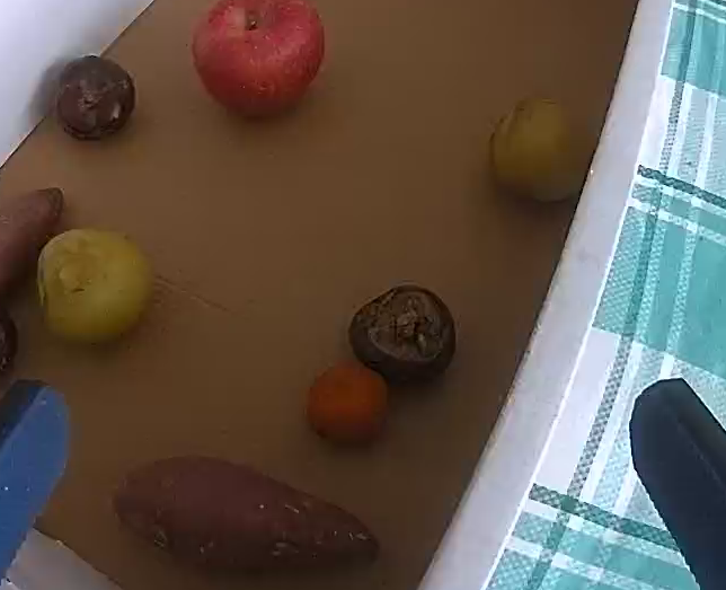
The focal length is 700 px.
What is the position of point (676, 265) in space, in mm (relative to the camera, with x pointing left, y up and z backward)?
(-151, 10, -312)

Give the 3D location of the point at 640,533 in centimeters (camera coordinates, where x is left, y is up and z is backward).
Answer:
(-11.2, -10.0, -25.7)

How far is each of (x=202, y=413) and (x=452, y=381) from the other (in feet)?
0.338

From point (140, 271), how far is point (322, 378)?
87mm

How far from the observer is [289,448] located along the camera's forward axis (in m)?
0.272

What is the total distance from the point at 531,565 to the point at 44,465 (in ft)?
0.682

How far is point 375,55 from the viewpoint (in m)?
0.368

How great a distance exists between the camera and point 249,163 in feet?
1.102

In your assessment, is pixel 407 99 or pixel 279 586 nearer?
pixel 279 586

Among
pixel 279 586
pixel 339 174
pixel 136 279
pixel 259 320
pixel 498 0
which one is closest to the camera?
pixel 279 586

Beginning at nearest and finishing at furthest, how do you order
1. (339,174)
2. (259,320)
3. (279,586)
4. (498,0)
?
1. (279,586)
2. (259,320)
3. (339,174)
4. (498,0)

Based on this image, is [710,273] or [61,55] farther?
[61,55]

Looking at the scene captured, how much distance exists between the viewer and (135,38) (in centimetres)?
38.0

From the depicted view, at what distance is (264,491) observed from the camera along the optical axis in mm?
246

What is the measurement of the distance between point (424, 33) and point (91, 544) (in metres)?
0.314

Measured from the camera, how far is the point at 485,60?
365 mm

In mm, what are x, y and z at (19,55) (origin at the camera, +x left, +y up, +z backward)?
(176, 117, -308)

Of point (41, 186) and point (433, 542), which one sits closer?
point (433, 542)

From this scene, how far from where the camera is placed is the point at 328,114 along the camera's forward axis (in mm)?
350

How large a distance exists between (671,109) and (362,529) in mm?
279

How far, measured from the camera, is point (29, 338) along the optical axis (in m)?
0.293

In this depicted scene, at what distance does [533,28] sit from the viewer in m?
0.376

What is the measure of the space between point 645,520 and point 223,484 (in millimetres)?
167
